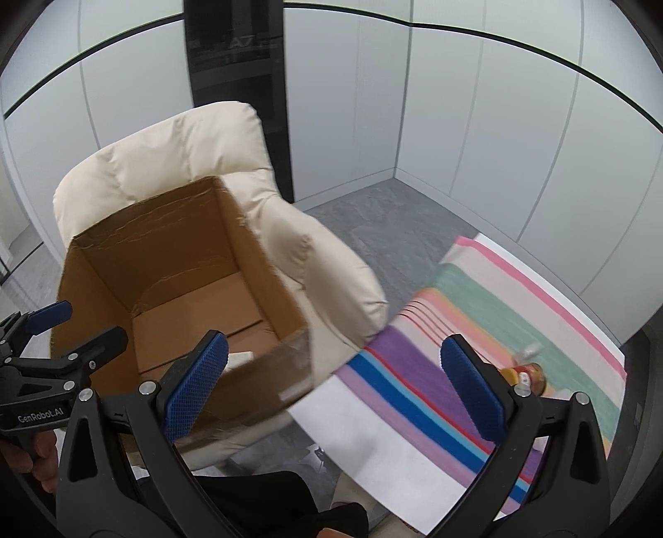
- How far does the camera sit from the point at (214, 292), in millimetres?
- 448 mm.
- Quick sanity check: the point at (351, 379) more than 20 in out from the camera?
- Nope
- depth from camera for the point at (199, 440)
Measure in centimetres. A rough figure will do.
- The point at (199, 440) sits about 26 cm away.
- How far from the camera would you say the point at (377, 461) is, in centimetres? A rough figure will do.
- Depth: 24 cm.
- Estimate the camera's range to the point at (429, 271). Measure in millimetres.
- Roughly 1056 mm from the viewpoint.
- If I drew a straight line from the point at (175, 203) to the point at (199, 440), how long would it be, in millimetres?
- Roughly 359 mm.
